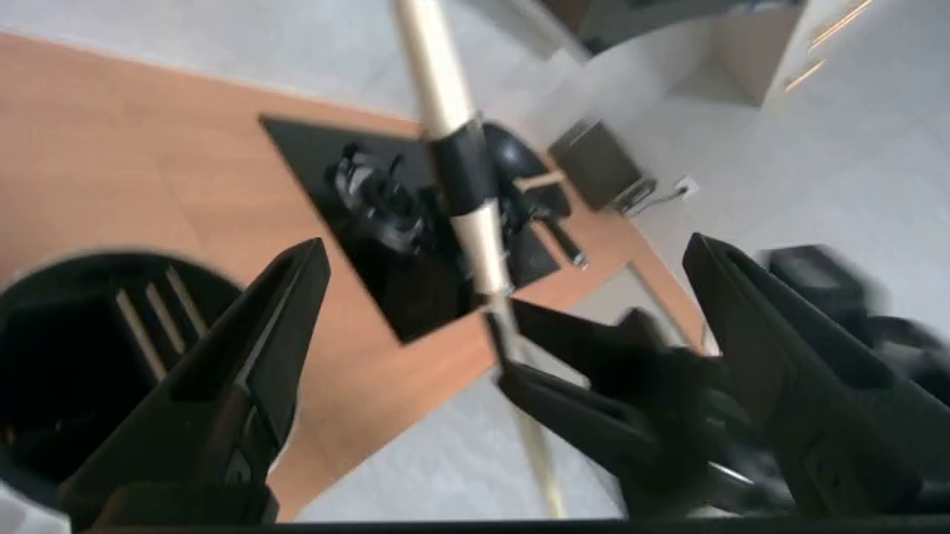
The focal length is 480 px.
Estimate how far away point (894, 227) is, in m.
1.740
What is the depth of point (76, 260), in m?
0.207
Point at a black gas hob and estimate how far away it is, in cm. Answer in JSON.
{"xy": [417, 281], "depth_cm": 76.7}
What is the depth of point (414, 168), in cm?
97.6
